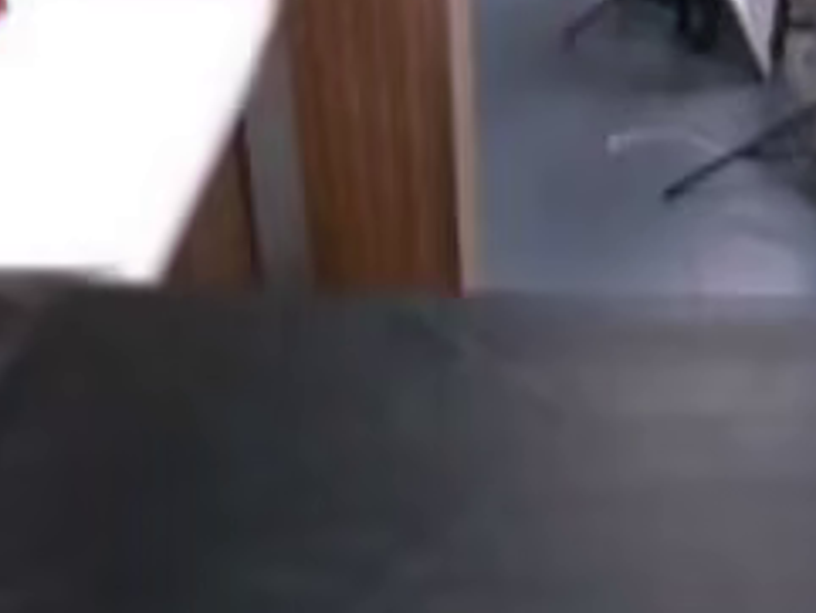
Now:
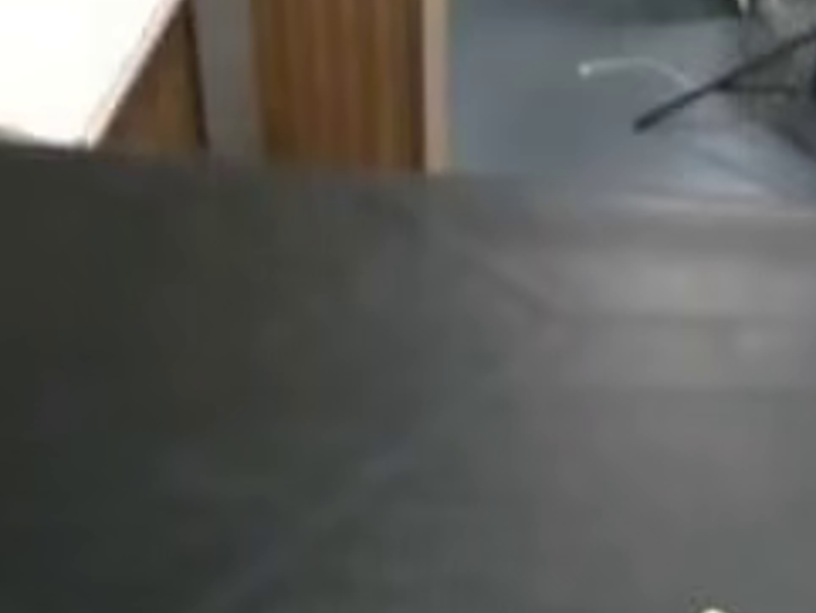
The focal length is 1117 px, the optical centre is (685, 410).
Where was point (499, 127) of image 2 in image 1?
[533, 202]
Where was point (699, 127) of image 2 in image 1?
[726, 192]
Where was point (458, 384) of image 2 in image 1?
[486, 487]
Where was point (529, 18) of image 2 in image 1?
[560, 95]
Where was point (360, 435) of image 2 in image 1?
[402, 537]
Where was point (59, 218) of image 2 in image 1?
[139, 352]
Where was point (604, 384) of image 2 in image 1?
[613, 482]
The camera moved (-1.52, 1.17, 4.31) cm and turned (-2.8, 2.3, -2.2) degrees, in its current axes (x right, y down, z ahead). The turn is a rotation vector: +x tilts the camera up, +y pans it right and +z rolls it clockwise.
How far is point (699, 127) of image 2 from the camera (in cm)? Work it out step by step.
Match in image 1: (726, 192)
Lens distortion: small
With the camera's turn undone = (726, 192) rotated by (2.8, -2.3, 2.2) degrees = (691, 136)
Parallax in y = 136 - 127 = 9 px, too small to triangulate
Depth by eye ≈ 233.7 cm
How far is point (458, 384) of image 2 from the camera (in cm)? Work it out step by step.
Match in image 1: (486, 487)
Lens distortion: small
With the camera's turn undone = (486, 487) rotated by (2.8, -2.3, 2.2) degrees = (438, 424)
Parallax in y = 424 - 384 = 40 px
Pixels from centre = 424 - 410 = 14 px
Depth = (focal length * move down - pixels from centre * move ahead) / parallax = (1117 * 1.17 - 14 * 4.31) / 40 = (1306.89 - 60.34) / 40 = 1246.55 / 40 = 31.2 cm
